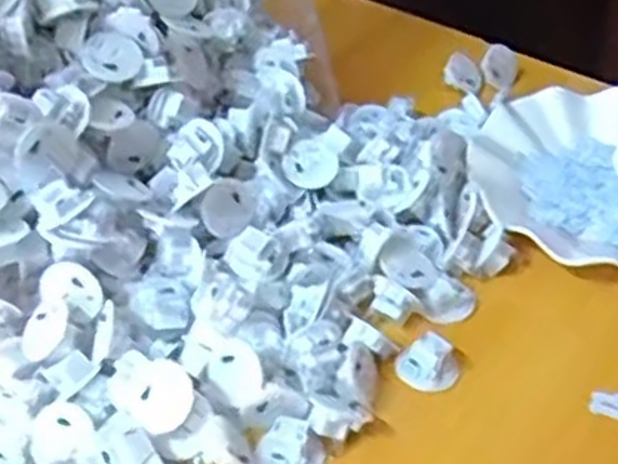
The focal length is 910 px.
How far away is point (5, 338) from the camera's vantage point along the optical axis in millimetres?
468

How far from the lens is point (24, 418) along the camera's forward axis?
0.445 meters

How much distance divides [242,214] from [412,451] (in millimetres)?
161

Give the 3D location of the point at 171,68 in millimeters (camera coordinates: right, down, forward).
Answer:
(-79, -94, 530)

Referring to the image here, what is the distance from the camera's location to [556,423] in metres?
0.450

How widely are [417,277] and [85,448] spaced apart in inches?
7.72

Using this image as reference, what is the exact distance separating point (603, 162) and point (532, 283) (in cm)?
12.9

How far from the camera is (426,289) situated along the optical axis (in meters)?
0.503

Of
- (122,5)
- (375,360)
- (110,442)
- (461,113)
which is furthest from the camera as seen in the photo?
(461,113)

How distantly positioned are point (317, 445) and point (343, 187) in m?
0.178

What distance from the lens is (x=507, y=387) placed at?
0.467 meters

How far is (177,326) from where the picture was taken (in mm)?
470

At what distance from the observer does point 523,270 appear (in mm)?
529

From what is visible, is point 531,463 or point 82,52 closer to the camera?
point 531,463

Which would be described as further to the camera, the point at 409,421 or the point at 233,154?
the point at 233,154

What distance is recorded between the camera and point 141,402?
0.430 m

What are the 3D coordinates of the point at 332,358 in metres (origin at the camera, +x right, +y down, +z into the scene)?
(0.012, 0.062, 0.451)

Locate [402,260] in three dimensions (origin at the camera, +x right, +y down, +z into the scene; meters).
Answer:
(0.053, 0.016, 0.509)

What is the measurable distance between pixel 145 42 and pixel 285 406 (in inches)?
8.71

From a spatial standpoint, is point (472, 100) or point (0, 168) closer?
point (0, 168)

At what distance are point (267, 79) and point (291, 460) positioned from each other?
0.806 ft

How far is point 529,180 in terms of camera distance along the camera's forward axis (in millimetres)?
585

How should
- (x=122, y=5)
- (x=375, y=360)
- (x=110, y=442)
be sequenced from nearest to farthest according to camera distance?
1. (x=110, y=442)
2. (x=375, y=360)
3. (x=122, y=5)
